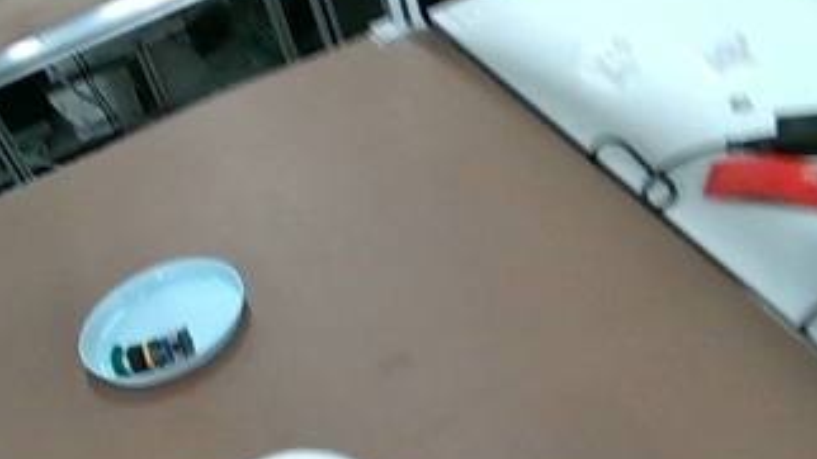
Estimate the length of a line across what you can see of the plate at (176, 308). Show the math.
Physical size ≈ 18.3 cm
Edge pixels: (85, 362), (242, 284)
Size in pixels = √((242 - 85)² + (362 - 284)²) = 175 px
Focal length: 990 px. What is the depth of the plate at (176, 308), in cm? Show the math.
Distance from the camera = focal length × physical size / size in pixels = 990 × 18.3 / 175 = 103.5 cm
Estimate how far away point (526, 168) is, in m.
1.078
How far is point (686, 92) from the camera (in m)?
1.093
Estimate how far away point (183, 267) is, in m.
1.092
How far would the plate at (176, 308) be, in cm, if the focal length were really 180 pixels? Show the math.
Distance from the camera = focal length × physical size / size in pixels = 180 × 18.3 / 175 = 18.8 cm
